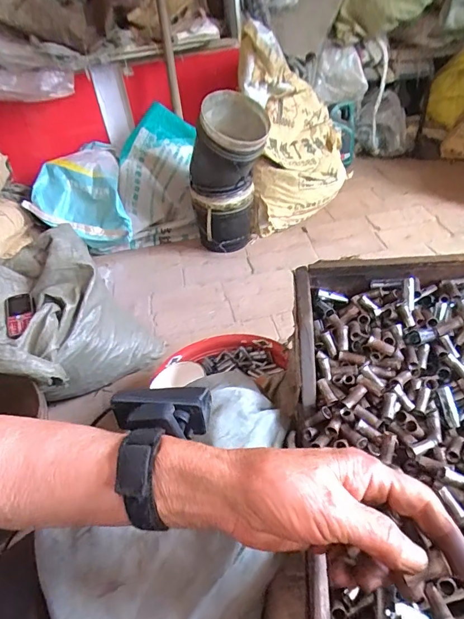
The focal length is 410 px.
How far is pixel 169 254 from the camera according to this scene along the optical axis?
5.117ft

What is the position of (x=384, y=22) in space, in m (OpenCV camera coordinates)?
(0.642, -1.203, 1.715)

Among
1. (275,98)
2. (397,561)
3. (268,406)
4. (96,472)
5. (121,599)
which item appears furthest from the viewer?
(275,98)

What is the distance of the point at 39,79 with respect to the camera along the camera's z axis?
1235mm

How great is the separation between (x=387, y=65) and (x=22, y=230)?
1721mm

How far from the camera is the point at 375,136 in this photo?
6.951 ft

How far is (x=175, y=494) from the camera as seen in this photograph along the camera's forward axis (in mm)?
255

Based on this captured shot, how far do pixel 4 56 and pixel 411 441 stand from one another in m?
1.53

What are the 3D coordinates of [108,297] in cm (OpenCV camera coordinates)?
(-30.2, -2.9, 100.1)

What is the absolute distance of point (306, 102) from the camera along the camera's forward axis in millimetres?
1622

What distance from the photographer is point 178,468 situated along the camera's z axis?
256mm

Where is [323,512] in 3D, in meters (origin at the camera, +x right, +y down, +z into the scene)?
(0.050, 0.109, 0.220)

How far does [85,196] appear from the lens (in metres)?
1.43

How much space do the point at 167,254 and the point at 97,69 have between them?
663 mm

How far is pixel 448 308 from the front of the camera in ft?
1.38

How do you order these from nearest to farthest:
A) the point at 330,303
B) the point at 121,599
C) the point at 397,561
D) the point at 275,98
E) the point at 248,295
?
the point at 397,561
the point at 121,599
the point at 330,303
the point at 248,295
the point at 275,98

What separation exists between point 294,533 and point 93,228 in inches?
51.70

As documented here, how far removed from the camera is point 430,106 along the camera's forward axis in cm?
205.7

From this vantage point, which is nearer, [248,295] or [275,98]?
[248,295]

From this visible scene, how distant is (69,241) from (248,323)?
544 millimetres

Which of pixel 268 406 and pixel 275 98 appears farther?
pixel 275 98

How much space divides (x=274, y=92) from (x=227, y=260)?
64.7 cm

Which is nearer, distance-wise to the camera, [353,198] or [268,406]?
[268,406]
